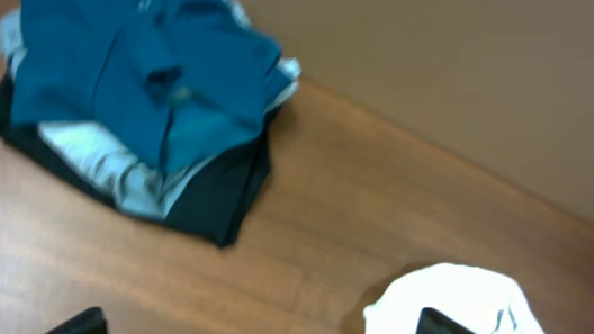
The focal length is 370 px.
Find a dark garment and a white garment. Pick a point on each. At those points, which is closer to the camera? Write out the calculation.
Dark garment: pixel (125, 47), depth ~ 34.5 cm
White garment: pixel (473, 292), depth ~ 44.9 cm
Comparison: 34.5 < 44.9
Answer: dark garment
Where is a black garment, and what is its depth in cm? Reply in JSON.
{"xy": [215, 200], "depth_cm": 38.8}
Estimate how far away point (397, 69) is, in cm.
48.8
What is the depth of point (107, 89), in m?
0.342
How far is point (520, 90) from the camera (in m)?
0.460
